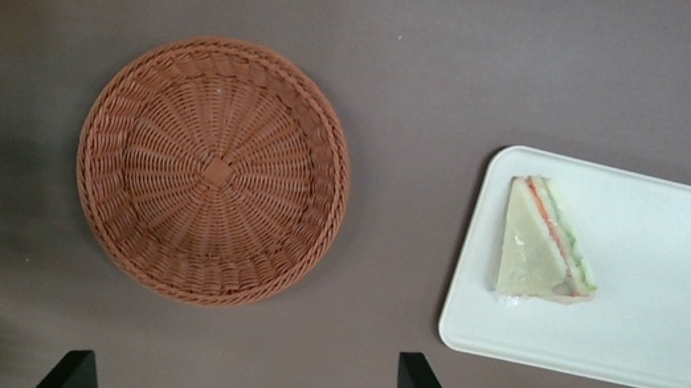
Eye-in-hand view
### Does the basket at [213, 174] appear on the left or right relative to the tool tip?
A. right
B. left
B

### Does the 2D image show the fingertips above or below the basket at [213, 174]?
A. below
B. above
A

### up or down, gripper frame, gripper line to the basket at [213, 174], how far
Up by 0.4 centimetres

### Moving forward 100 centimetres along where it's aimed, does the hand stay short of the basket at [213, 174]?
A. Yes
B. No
B

